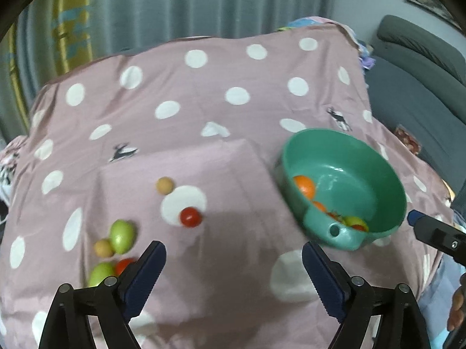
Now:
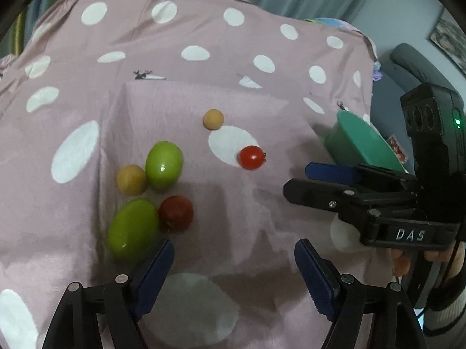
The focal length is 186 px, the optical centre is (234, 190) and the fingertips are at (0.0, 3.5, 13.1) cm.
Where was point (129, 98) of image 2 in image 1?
[102, 184]
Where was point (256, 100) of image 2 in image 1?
[208, 152]
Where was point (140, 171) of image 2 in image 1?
[106, 243]
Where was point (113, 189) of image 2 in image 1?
[93, 255]
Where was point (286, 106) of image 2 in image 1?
[241, 146]
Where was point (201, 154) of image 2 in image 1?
[153, 220]
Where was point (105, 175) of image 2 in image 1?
[87, 247]
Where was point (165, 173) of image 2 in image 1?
[120, 243]
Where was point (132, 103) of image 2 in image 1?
[104, 187]
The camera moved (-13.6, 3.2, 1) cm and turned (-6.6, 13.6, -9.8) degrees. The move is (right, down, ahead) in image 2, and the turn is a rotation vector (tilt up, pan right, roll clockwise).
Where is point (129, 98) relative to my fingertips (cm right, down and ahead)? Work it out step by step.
Same point in image 1: (102, 184)
Lens distortion: too large to triangulate
Estimated depth ≈ 18.2 cm
Right of the camera ≈ -13.0 cm
Down from the camera ≈ -11.3 cm
From the fingertips = (right, down, depth) - fingertips = (-13.0, -11.3, 18.2) - (0.0, 3.5, 13.1) = (-13.0, -14.8, 5.1) cm
Between the fingers? no
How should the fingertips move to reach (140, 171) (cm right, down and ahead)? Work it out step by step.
Same point in image 1: (106, 243)
Lens distortion: too large to triangulate
Estimated depth ≈ 14.0 cm
Right of the camera ≈ -7.9 cm
Down from the camera ≈ -1.6 cm
From the fingertips = (right, down, depth) - fingertips = (-7.9, -1.6, 14.0) - (0.0, 3.5, 13.1) = (-7.9, -5.1, 0.9) cm
Between the fingers? no
